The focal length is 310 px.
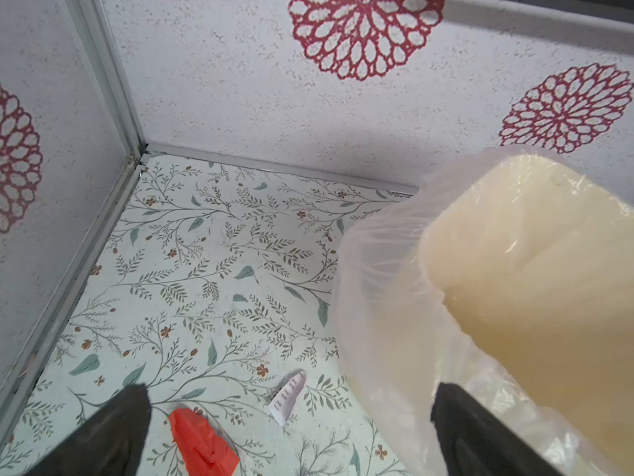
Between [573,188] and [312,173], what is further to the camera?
[312,173]

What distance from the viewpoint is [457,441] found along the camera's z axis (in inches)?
3.31

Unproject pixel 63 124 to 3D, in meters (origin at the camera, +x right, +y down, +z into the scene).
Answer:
(-0.374, -0.157, 0.416)

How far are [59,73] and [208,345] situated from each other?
412 mm

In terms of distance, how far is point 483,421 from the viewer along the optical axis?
0.075 m

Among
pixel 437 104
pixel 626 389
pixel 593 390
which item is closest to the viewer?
pixel 626 389

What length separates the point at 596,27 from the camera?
0.429m

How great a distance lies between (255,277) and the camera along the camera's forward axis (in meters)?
0.470

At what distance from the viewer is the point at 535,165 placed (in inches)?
11.28

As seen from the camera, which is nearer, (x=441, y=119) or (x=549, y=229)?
(x=549, y=229)

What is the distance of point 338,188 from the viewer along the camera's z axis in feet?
1.949

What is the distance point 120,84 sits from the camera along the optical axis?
1.620 ft

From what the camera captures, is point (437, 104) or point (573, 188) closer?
point (573, 188)

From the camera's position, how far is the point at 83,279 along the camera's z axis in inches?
16.72

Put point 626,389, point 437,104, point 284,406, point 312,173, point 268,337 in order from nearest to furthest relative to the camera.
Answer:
point 626,389 → point 284,406 → point 268,337 → point 437,104 → point 312,173

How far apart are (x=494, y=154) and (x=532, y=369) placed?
0.802 ft

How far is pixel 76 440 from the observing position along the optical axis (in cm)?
6.0

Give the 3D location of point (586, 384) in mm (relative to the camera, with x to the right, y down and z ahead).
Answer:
(249, 127, 313)

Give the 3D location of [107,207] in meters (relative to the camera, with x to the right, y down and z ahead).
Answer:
(-0.383, -0.052, 0.526)

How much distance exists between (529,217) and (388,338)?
0.209m

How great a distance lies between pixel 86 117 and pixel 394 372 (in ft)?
1.842

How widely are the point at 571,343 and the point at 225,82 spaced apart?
0.562m

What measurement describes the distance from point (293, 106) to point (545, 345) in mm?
470
